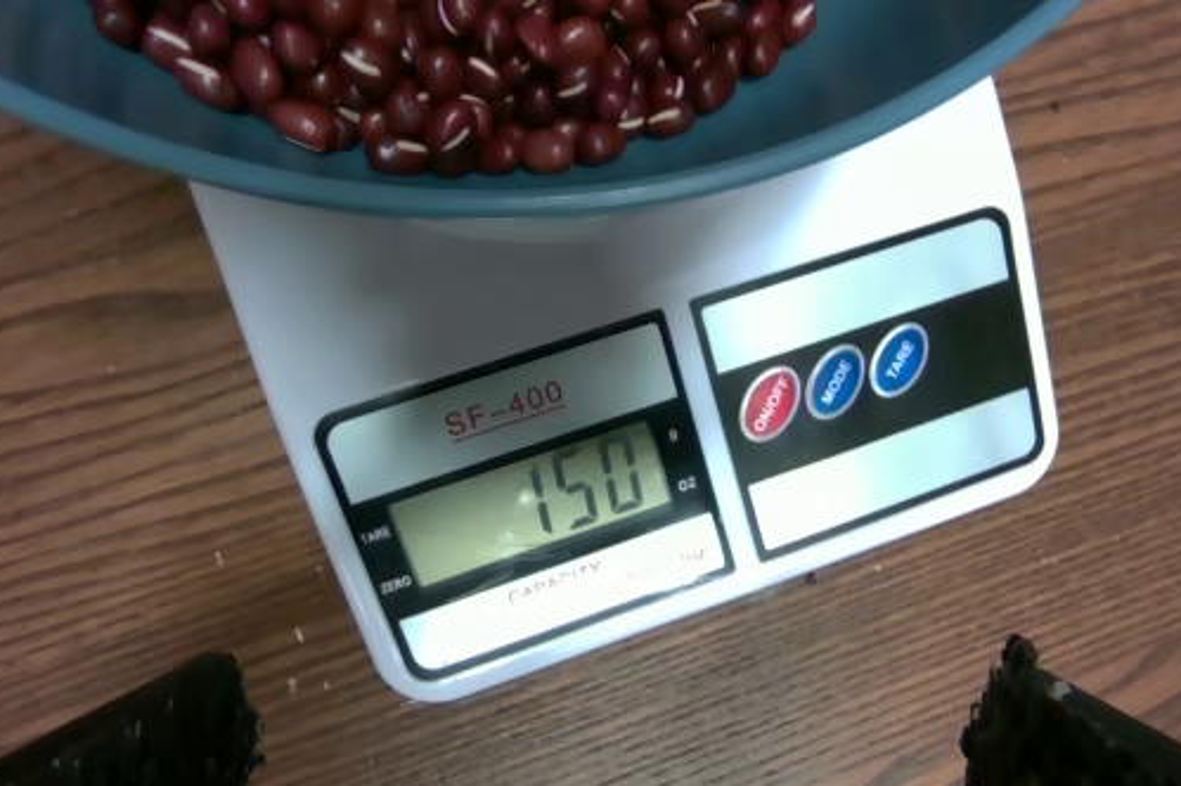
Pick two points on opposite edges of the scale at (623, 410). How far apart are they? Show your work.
Real size ≈ 15.2 cm
Edge pixels: (287, 448), (1043, 331)
Size in the image = √((1043 - 287)² + (448 - 331)²) = 765 px
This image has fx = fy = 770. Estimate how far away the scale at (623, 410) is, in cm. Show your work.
Distance from the camera = focal length × real size / size in the image = 770 × 15.2 / 765 = 15.3 cm
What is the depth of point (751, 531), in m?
0.158
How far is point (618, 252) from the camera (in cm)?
14.3
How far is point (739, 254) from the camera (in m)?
0.147
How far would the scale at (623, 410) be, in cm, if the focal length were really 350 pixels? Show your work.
Distance from the camera = focal length × real size / size in the image = 350 × 15.2 / 765 = 7.0 cm
